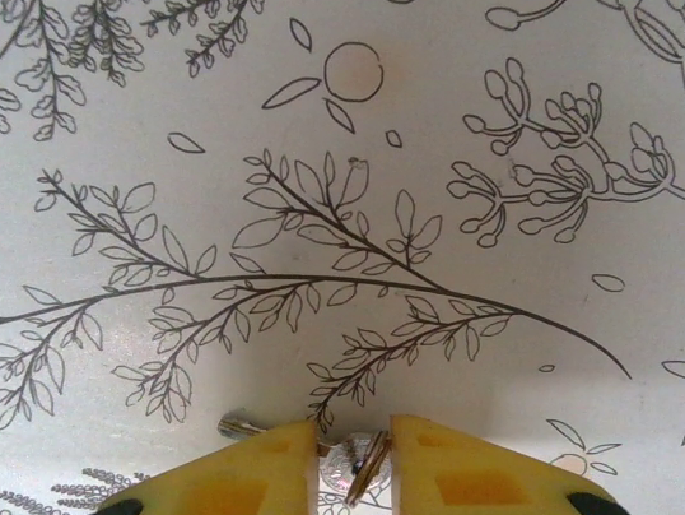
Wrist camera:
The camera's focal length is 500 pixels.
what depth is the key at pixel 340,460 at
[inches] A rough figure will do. From where the picture was taken, the key at pixel 340,460 is about 4in away.
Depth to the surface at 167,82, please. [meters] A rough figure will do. The surface at 167,82 lies at roughly 0.07m from the camera.
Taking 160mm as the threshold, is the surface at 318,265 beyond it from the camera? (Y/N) N.
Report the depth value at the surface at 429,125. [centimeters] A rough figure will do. Measured from the camera, the surface at 429,125 is 8cm away.
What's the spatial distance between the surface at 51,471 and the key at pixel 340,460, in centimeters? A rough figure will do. In the real scene, the surface at 51,471 and the key at pixel 340,460 are separated by 5cm, point to point.
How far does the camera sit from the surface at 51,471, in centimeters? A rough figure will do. From where the picture was taken, the surface at 51,471 is about 9cm away.
